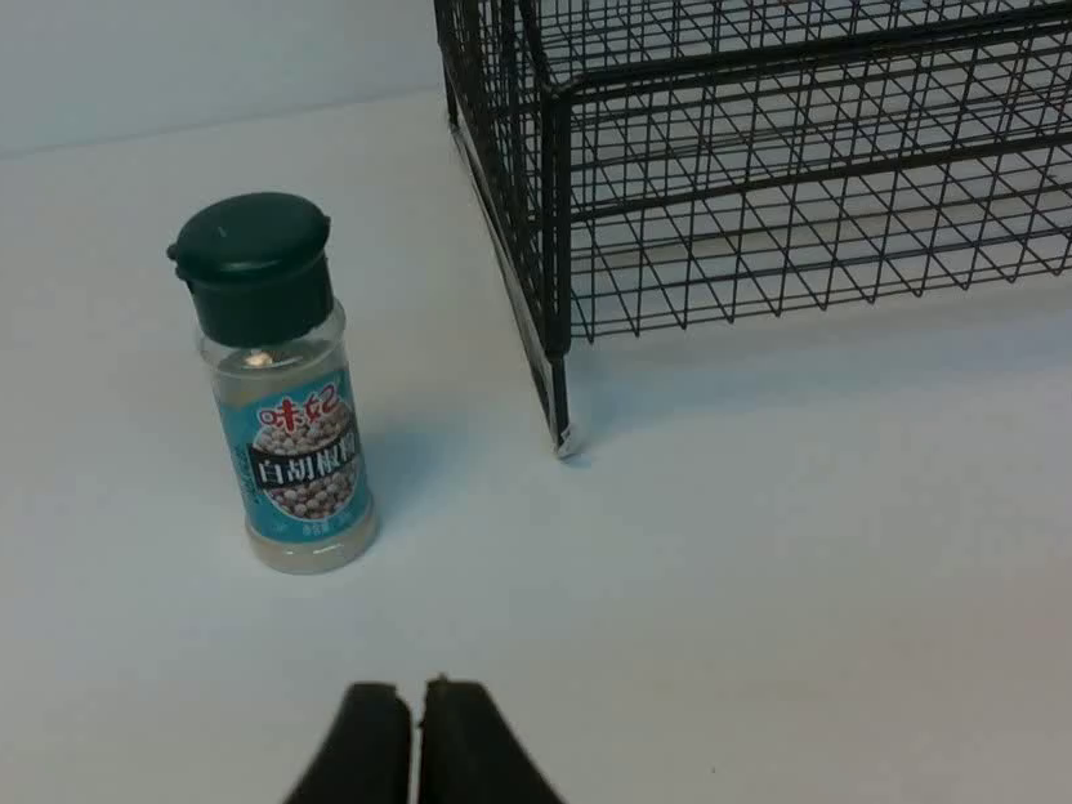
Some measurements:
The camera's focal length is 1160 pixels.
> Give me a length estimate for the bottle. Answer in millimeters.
103 millimetres
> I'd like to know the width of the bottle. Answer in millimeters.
35 millimetres
